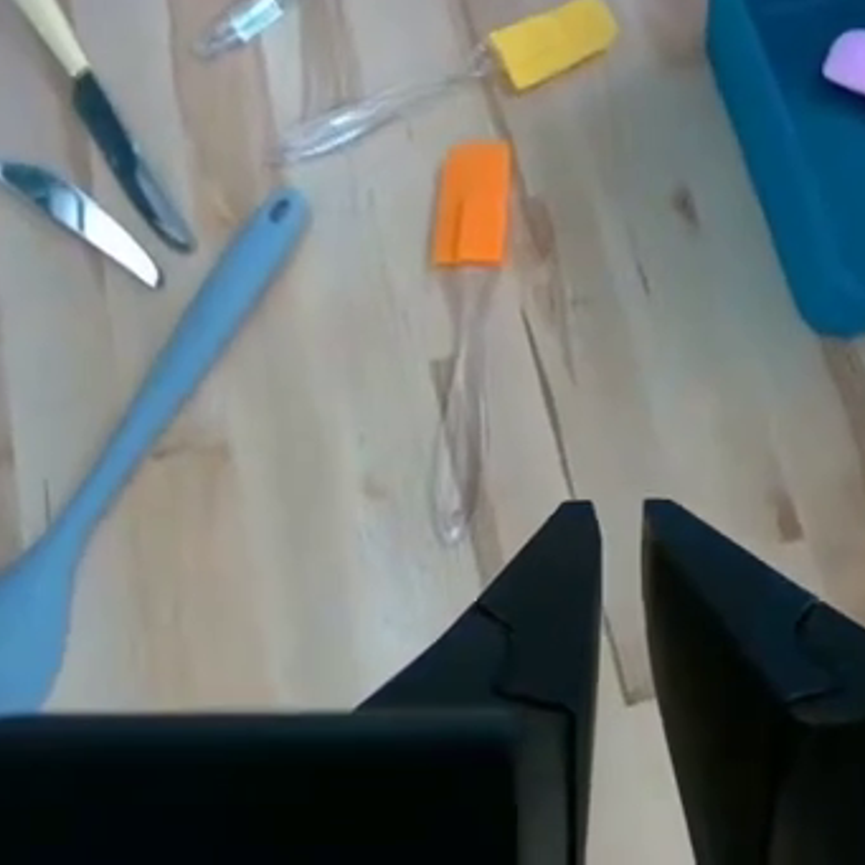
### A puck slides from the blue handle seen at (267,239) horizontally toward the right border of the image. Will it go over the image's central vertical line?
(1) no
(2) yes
(2)

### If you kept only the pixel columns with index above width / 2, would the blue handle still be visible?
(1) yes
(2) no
(2)

